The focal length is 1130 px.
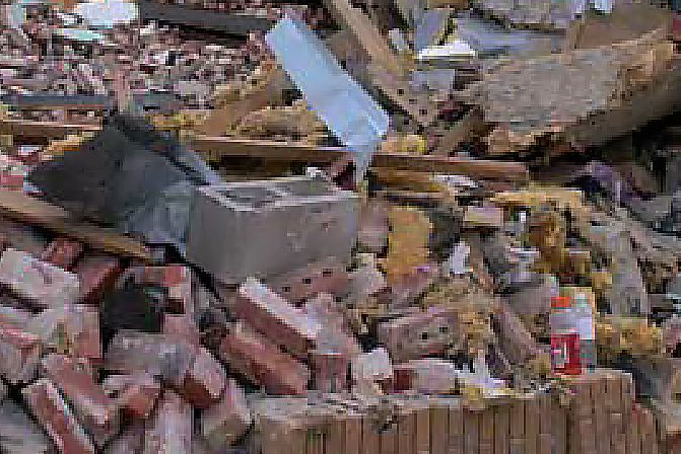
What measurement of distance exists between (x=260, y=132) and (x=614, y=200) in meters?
2.42

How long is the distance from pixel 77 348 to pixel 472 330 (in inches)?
70.3

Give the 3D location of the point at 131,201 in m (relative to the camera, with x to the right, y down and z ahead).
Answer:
(-0.91, -0.11, 4.88)

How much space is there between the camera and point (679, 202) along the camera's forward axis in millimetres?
7088

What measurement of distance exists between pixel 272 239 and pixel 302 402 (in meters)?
0.75

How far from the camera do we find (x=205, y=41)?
12.7 m

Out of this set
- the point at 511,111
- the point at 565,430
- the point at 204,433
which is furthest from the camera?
the point at 511,111

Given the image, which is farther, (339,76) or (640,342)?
(339,76)

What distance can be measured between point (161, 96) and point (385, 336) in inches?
229

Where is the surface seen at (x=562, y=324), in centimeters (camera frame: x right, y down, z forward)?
(106, 46, 554)

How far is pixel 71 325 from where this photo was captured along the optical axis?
4.35 m

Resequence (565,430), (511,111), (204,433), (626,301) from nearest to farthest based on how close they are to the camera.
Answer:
(204,433)
(565,430)
(626,301)
(511,111)

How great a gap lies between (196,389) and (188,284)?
509 millimetres

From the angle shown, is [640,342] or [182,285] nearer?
[182,285]

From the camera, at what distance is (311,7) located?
38.0ft

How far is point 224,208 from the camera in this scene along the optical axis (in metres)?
4.69

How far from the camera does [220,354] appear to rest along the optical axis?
454 cm

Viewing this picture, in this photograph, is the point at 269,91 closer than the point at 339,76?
No

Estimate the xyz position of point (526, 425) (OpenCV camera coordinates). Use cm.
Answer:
(78, 83, 488)

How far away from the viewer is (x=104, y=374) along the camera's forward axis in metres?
4.40

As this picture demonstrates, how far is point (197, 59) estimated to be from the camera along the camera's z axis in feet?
39.5

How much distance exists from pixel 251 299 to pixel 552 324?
1.70 metres

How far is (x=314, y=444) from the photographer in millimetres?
4291
